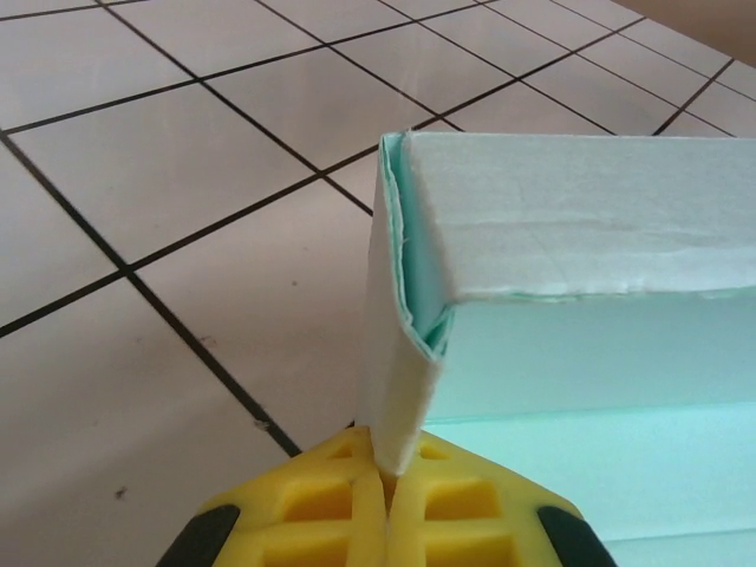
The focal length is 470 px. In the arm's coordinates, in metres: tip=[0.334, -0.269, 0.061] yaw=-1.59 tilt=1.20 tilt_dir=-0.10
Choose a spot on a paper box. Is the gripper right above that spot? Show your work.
Paper box: pixel (408, 354)
Where the gripper would land: (382, 456)
Gap right in the image ≈ -0.006 m (measured in the arm's xy plane; from this camera angle, the point appears right of the landing spot)
Gap up in the image ≈ -0.005 m (measured in the arm's xy plane; from this camera angle, the point appears above the landing spot)
Image right, in the arm's axes = (cos(yaw), sin(yaw)) = (cos(-1.59), sin(-1.59)) = (-0.019, -1.000)
Image up, in the arm's axes = (-sin(yaw), cos(yaw)) = (1.000, -0.019)
Move = gap right · image right + gap up · image up = -0.006 · (-0.019, -1.000) + (-0.005) · (1.000, -0.019) = (-0.005, 0.006) m
Target = tip + move = (0.334, -0.269) + (-0.005, 0.006) = (0.329, -0.263) m
Length of the move = √((-0.005)² + 0.006²) = 0.008 m
Lined up (within 0.02 m)? 0.008 < 0.02, so yes
